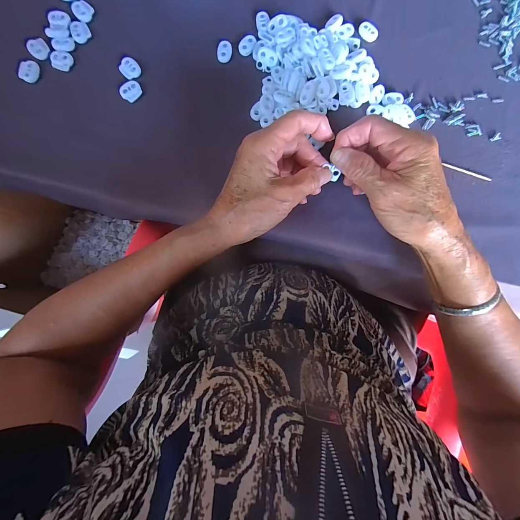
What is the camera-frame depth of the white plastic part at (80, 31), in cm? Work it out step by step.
Edges: (80, 21), (80, 44)
Real size parallel to the image plane ≈ 2.5 cm
Size in the image = 44 − 21 = 23 px
Focal length ≈ 270 px
Depth = focal length × real size ÷ size in the image = 270 × 2.5 ÷ 23 = 29.3 cm
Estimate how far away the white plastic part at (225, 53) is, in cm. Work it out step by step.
Edges: (224, 40), (224, 63)
Real size parallel to the image plane ≈ 2.6 cm
Size in the image = 63 − 40 = 23 px
Depth = focal length × real size ÷ size in the image = 270 × 2.6 ÷ 23 = 30.5 cm
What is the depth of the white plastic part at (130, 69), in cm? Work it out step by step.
Edges: (129, 56), (129, 79)
Real size parallel to the image plane ≈ 2.5 cm
Size in the image = 79 − 56 = 23 px
Depth = focal length × real size ÷ size in the image = 270 × 2.5 ÷ 23 = 29.3 cm
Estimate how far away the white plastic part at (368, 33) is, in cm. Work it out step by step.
Edges: (359, 25), (376, 39)
Real size parallel to the image plane ≈ 2.5 cm
Size in the image = √((376 − 359)² + (39 − 25)²) = 22 px
Depth = focal length × real size ÷ size in the image = 270 × 2.5 ÷ 22 = 30.7 cm
